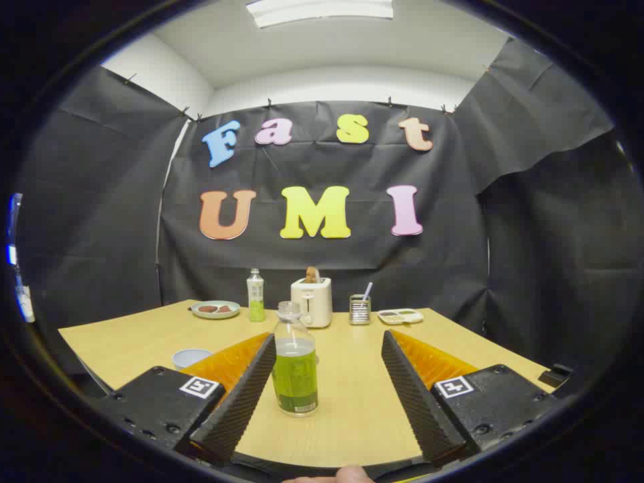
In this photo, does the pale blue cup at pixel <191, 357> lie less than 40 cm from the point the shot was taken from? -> yes
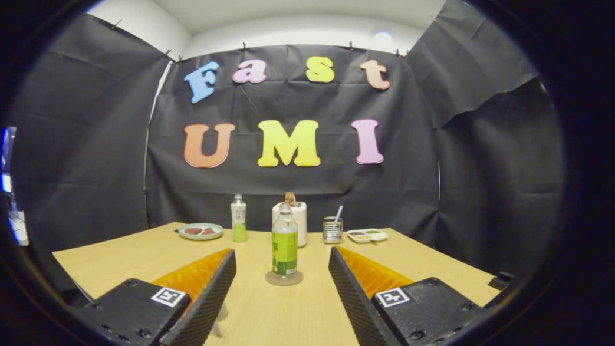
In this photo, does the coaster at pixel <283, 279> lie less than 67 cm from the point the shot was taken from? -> yes
